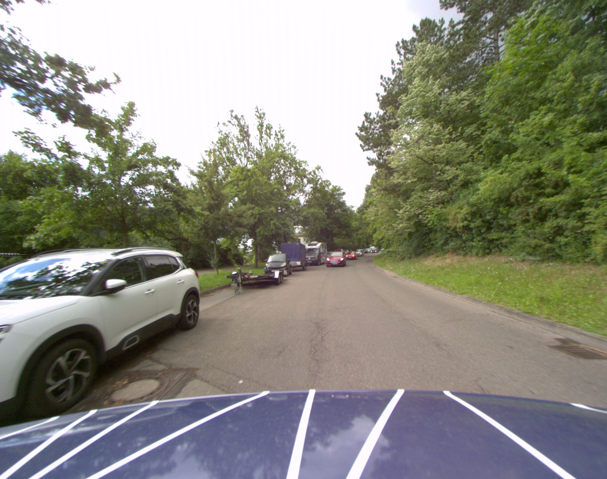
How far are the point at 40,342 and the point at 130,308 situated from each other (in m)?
1.20

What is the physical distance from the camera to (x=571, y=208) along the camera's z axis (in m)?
6.92

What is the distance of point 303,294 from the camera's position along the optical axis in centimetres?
1012

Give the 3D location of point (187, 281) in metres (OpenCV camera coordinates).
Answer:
(-2.41, 0.88, 5.50)

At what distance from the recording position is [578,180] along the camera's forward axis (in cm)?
637

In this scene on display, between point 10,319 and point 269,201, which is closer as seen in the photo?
point 10,319

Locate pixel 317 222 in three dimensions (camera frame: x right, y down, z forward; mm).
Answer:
(2334, -2570, 42090)

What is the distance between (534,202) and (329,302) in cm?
685

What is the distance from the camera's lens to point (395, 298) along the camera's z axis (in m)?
7.80

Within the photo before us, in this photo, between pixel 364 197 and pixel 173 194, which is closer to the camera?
pixel 173 194

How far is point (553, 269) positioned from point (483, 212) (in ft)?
16.2

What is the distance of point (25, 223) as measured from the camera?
1591cm

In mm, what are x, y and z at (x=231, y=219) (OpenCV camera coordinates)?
(-4451, -1168, 16545)

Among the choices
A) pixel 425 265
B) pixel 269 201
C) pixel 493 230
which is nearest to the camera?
pixel 493 230

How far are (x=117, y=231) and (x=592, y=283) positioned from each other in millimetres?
13127

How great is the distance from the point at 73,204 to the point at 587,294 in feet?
43.0

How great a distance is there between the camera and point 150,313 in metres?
4.09

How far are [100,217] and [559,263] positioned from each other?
14.6 meters

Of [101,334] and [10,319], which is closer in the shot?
[10,319]

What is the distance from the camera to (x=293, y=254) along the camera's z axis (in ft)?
71.2

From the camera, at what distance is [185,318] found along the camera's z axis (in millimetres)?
5257

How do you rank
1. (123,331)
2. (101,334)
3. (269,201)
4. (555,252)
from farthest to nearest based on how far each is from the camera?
(269,201) > (555,252) > (123,331) > (101,334)

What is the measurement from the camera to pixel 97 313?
3192mm
